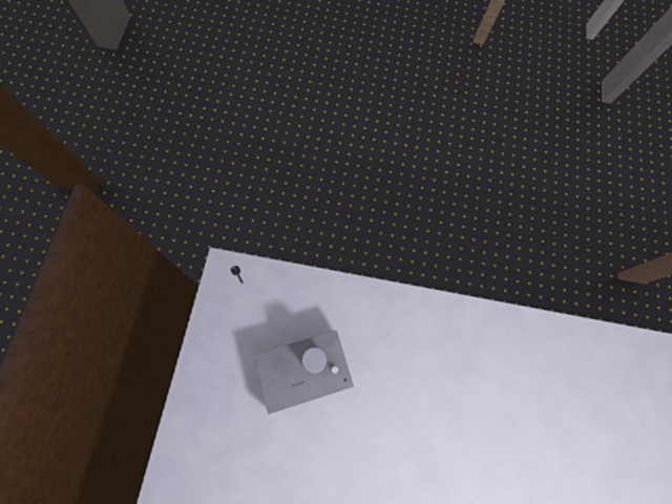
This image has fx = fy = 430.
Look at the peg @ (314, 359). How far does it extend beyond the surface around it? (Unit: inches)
2.3
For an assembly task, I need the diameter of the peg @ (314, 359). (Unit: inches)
2.0
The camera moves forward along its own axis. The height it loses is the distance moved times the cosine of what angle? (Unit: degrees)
18
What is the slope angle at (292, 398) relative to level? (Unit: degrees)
0
